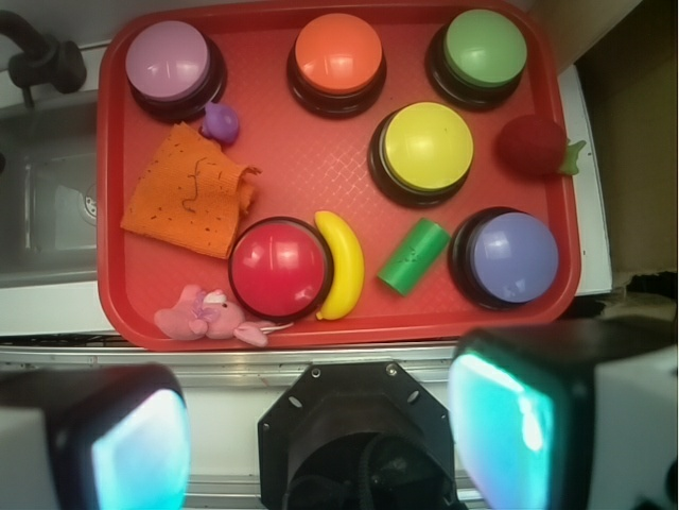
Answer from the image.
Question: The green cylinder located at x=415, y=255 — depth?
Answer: 27.2 cm, roughly.

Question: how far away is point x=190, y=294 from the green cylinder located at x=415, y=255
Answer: Looks like 18.3 cm.

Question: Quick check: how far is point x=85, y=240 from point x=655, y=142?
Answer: I'd say 49.9 cm.

